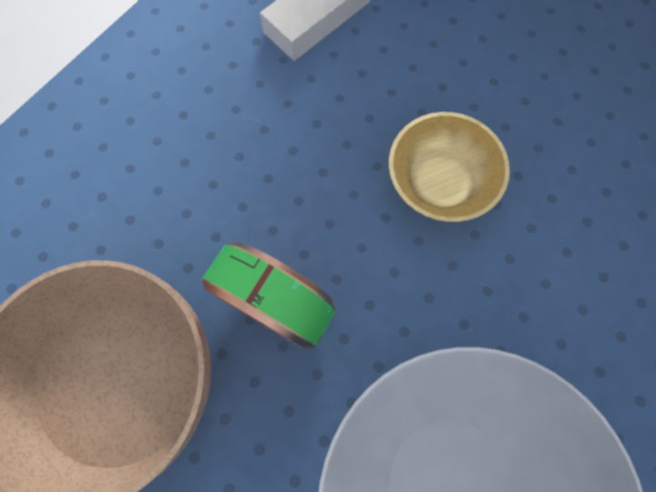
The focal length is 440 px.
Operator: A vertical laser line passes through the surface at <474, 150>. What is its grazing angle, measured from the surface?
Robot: 41 degrees.
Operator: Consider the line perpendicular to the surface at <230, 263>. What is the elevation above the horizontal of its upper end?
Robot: 57 degrees.
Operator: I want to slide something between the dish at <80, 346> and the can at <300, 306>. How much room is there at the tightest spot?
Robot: 0.015 meters.
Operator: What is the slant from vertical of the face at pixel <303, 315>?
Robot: 46 degrees.
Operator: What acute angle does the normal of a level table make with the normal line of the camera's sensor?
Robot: 16 degrees.
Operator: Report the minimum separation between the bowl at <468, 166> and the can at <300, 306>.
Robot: 0.092 meters.
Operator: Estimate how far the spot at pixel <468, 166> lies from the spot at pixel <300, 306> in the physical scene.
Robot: 0.192 meters.
